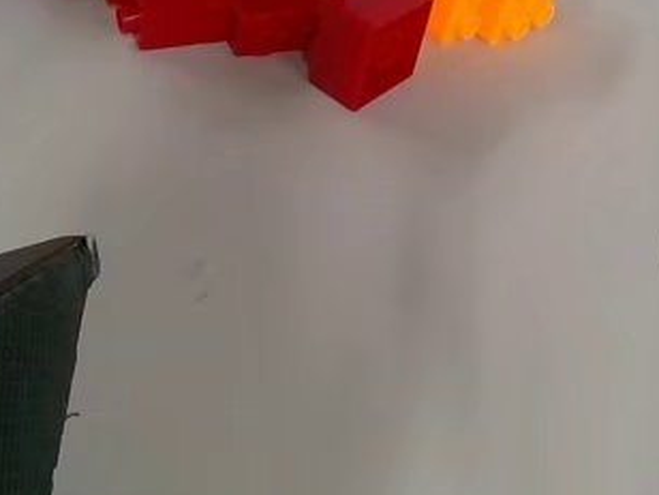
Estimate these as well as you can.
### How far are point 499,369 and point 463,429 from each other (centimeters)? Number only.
2.0

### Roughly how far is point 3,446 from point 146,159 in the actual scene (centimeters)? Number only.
15.4

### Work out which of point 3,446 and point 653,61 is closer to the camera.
point 3,446

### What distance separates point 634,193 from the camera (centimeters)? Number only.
24.9

